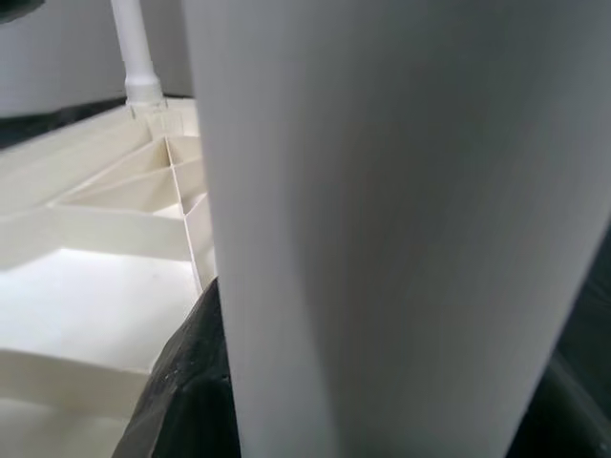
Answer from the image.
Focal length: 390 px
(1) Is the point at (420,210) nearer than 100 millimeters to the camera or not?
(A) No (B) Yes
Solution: (B) Yes
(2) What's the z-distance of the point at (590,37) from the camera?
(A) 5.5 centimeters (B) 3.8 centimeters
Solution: (B) 3.8 centimeters
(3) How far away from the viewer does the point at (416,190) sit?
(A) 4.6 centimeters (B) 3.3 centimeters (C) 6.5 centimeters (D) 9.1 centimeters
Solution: (A) 4.6 centimeters
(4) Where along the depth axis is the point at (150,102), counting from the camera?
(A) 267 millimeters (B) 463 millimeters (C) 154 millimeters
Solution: (B) 463 millimeters
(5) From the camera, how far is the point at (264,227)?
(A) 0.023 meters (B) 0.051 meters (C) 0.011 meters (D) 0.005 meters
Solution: (B) 0.051 meters
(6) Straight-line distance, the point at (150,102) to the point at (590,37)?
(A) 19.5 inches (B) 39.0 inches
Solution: (A) 19.5 inches
